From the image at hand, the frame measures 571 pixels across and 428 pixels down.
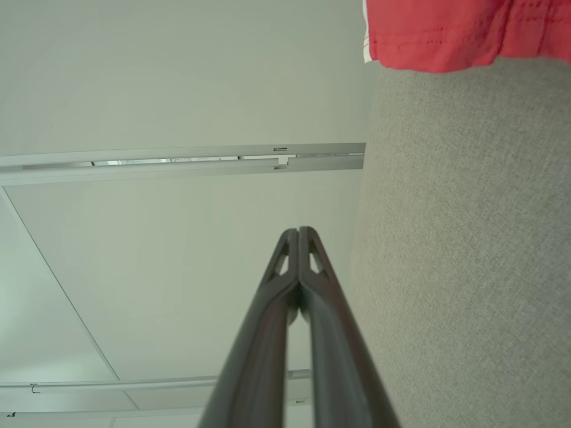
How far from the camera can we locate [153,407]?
1.138 m

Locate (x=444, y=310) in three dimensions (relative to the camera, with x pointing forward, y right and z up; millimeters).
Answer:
(231, 127, -77)

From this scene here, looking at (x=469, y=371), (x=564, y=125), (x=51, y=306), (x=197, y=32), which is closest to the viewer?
(x=564, y=125)

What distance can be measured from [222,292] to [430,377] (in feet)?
2.003

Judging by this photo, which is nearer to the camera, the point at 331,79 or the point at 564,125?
the point at 564,125

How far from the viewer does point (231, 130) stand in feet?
1.839

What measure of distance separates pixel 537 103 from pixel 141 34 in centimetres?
54.0

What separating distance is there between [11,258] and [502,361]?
3.163 ft

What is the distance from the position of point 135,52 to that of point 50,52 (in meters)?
0.142

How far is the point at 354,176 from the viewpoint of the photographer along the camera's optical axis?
628 millimetres

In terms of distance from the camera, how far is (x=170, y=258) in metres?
0.718

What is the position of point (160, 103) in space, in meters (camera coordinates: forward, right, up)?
(0.528, -0.225, 0.199)

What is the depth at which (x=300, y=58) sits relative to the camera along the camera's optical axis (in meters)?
0.499

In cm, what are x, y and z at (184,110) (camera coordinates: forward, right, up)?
(53.7, -18.5, 18.9)

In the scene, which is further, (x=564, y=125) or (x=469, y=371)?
(x=469, y=371)

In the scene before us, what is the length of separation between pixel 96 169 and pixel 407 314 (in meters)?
0.609

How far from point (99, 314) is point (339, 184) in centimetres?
75.1

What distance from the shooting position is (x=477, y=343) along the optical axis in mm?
194

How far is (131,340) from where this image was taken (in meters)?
0.894

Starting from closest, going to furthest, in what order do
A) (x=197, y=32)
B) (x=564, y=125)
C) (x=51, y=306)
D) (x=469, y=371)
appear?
1. (x=564, y=125)
2. (x=469, y=371)
3. (x=197, y=32)
4. (x=51, y=306)

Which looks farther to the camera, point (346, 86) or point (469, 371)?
point (346, 86)

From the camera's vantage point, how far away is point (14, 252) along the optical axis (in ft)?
2.272

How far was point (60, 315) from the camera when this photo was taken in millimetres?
818
